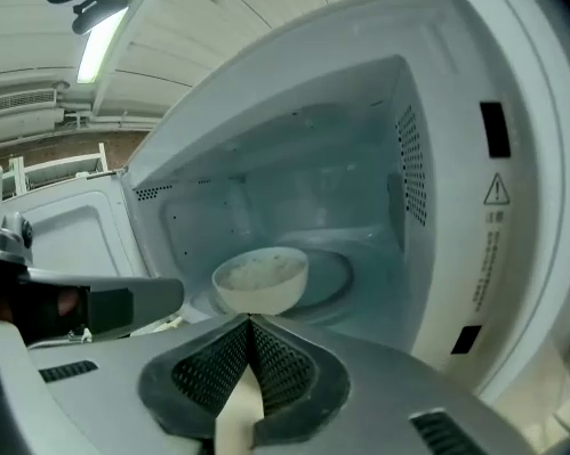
Query: Between the spot at 304,176 and the spot at 203,139, what's the distance (millimetres)? Just the number.
Result: 264
Query: Please compute the straight-line distance between the spot at 258,116 and the spot at 135,273. In millimetres, please. Just the number.
Result: 239
Query: Compare the depth of the spot at 258,116 and the spot at 135,273. Which is farther?
Result: spot at 135,273
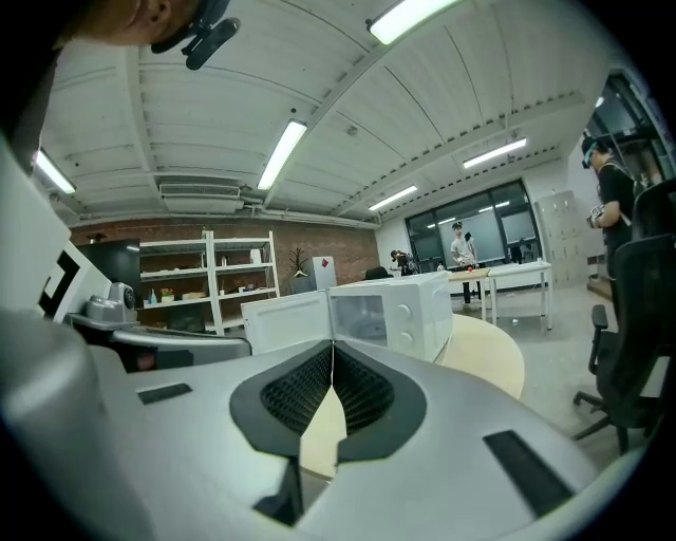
Query: Between the spot at 364,303 and the spot at 255,126, what's the distance (millimetres)? Just the number.
Result: 2203
Query: Please compute the straight-line distance between the spot at 265,148 and the spot at 390,342. In millimetres, please. Just the number.
Result: 2524
Query: Compare the depth of the spot at 240,277 and the spot at 312,330. Which is farther?
Result: spot at 240,277
